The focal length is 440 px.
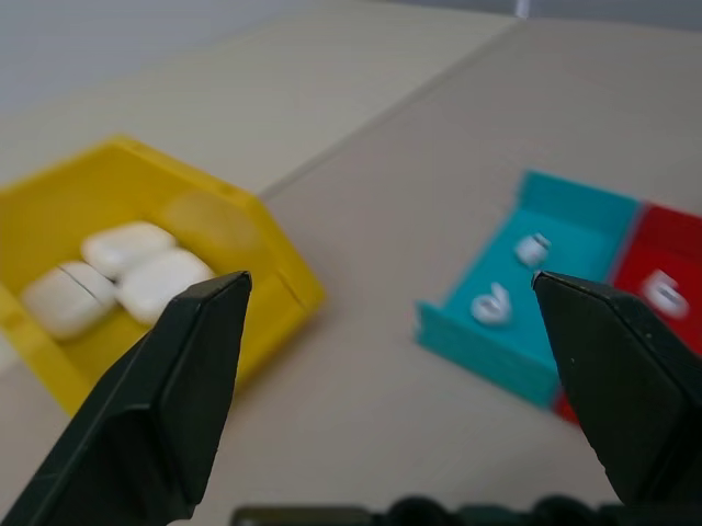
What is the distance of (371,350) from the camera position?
227 millimetres

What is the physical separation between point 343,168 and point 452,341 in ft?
0.693

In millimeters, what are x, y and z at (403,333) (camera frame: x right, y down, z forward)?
(29, 37, 234)

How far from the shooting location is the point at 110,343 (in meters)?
0.242

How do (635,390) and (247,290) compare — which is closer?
(635,390)

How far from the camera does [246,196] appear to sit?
0.689ft

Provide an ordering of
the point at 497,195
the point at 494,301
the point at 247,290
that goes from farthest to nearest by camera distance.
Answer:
the point at 497,195 > the point at 494,301 > the point at 247,290

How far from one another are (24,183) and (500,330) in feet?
0.926

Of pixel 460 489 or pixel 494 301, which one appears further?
pixel 494 301

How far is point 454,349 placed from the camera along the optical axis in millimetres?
212

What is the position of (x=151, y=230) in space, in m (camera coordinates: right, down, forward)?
(-0.126, -0.022, 0.275)

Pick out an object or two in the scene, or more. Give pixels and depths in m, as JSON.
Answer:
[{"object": "yellow bin", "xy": [253, 235], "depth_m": 0.214}]

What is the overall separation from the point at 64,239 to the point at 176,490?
25.9 cm

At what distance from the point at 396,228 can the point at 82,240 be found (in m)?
0.208

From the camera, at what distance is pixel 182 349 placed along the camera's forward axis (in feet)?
0.219

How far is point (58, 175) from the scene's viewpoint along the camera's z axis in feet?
0.852

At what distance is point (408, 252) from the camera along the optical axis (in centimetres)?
28.4

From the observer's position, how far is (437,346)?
0.719 feet
